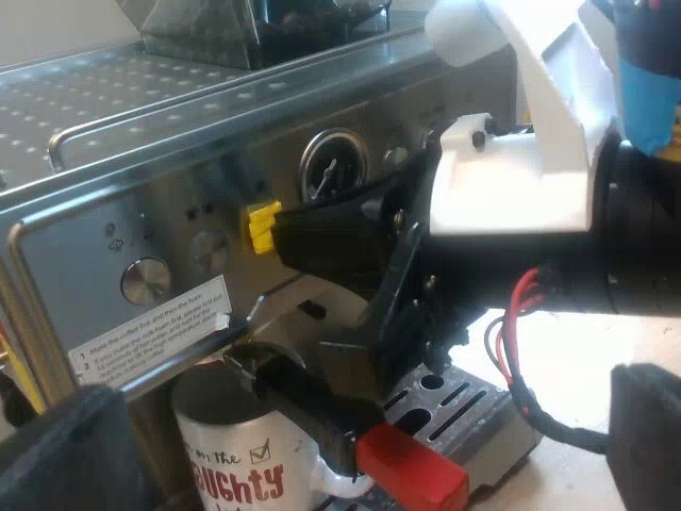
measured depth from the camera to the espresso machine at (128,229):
24.1 cm.
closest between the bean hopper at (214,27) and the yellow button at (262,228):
The yellow button.
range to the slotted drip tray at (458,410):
47.6 cm.
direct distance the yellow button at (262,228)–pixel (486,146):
10.2 cm.
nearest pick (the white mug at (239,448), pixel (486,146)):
Pixel (486,146).
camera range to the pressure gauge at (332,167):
30.6 cm.
